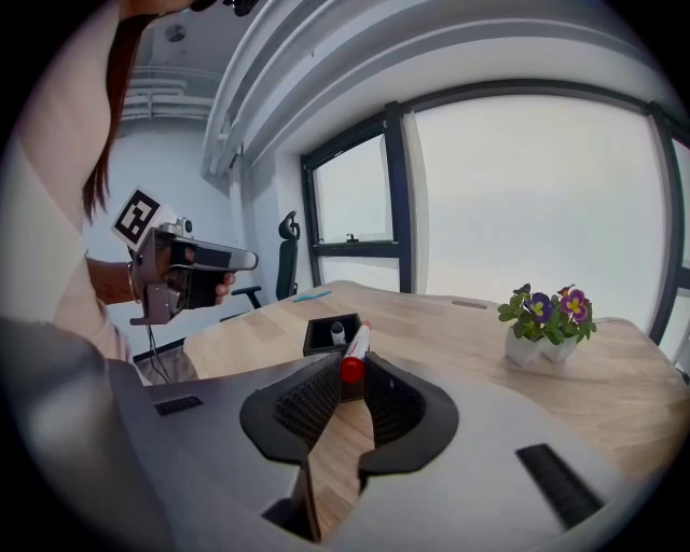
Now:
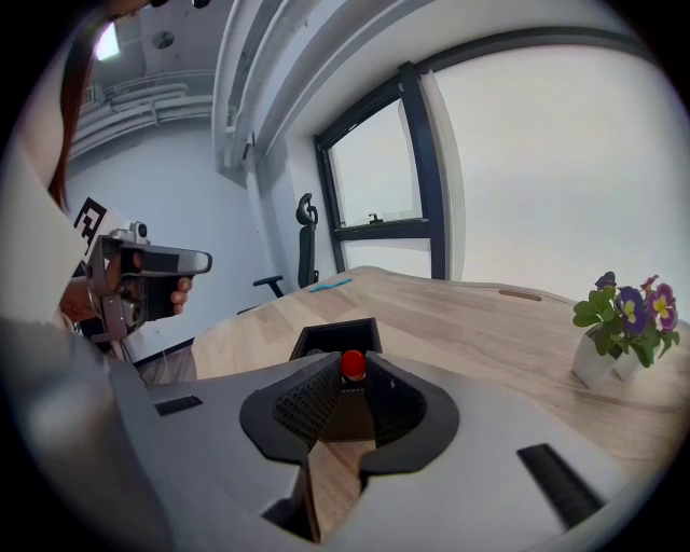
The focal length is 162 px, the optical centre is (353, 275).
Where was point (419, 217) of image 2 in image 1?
[391, 239]
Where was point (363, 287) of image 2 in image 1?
[342, 298]
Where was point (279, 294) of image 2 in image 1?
[257, 305]
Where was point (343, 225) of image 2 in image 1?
[321, 242]
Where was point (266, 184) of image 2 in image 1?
[249, 196]
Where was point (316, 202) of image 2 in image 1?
[298, 218]
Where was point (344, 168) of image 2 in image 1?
[326, 190]
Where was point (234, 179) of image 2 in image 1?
[217, 186]
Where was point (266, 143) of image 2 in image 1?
[254, 156]
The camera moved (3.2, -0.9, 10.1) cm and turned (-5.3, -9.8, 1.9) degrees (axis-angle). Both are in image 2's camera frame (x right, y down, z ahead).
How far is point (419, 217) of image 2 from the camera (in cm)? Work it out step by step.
Same point in image 1: (391, 239)
Lens distortion: small
Without the rotation = (391, 239) rotated by (5.3, 9.8, -1.9) degrees = (422, 218)
Parallax in x = 422 - 419 = 3 px, too small to triangulate
Depth ≈ 83.9 cm
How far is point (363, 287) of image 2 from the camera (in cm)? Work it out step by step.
Same point in image 1: (342, 298)
Lens distortion: small
Without the rotation = (342, 298) rotated by (5.3, 9.8, -1.9) degrees = (370, 283)
Parallax in x = 370 - 363 = 7 px, too small to triangulate
Depth ≈ 57.5 cm
